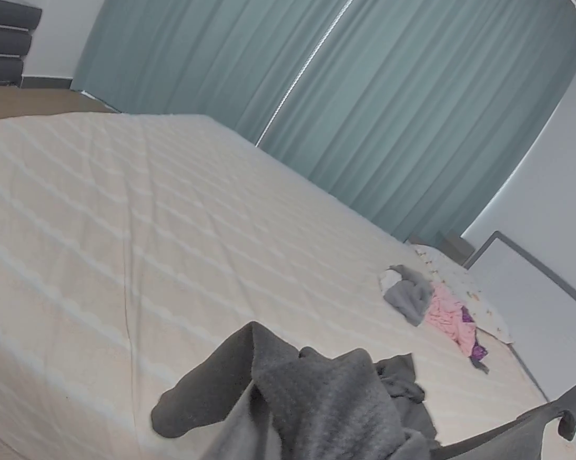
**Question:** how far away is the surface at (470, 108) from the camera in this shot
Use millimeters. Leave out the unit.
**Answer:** 1552

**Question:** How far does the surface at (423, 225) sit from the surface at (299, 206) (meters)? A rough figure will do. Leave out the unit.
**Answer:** 1.35

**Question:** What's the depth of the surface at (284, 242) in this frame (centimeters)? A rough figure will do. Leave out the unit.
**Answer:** 69

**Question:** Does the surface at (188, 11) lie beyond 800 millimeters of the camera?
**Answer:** yes

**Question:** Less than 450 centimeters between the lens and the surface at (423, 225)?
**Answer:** yes

